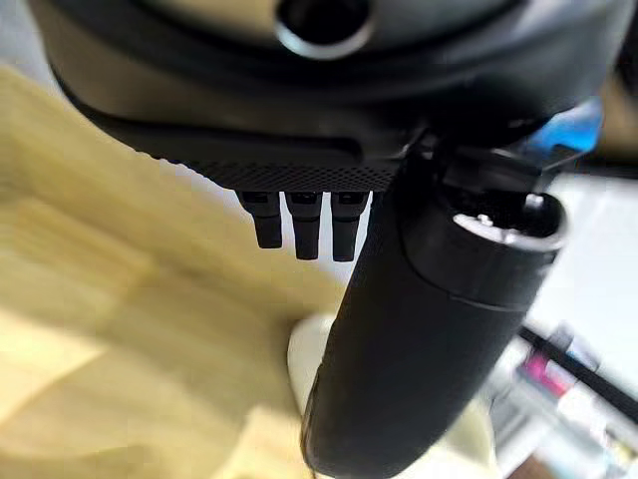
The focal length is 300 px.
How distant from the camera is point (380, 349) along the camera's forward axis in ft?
0.232

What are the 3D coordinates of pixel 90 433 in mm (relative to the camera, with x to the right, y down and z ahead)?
(-107, 80, 133)

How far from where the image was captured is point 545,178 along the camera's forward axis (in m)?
0.053

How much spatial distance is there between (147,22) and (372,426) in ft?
0.324

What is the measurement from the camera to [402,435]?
84 millimetres

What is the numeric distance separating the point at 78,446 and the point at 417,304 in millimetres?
158

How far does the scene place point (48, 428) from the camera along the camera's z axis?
125 mm

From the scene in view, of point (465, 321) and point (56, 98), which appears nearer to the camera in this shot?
point (465, 321)

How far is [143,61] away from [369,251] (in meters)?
0.053

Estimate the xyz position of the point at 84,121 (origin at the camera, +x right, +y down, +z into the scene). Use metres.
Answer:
(-0.222, -0.117, 0.270)

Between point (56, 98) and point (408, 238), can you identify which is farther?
point (56, 98)

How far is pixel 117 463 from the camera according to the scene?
131mm

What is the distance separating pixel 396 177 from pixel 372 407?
0.060m

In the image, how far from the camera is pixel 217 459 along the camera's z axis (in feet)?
0.529

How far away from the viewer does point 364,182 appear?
7.5cm

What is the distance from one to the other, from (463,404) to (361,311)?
36 mm

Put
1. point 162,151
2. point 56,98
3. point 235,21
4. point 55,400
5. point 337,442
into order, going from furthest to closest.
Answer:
1. point 56,98
2. point 55,400
3. point 337,442
4. point 162,151
5. point 235,21

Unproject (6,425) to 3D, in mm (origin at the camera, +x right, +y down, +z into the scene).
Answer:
(-127, 68, 114)

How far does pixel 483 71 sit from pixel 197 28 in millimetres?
42

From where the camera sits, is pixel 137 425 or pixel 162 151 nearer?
pixel 162 151

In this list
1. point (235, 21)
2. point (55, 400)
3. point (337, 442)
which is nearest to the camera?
point (235, 21)

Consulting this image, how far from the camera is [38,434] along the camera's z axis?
0.120 meters

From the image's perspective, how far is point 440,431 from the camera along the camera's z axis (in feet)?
0.270
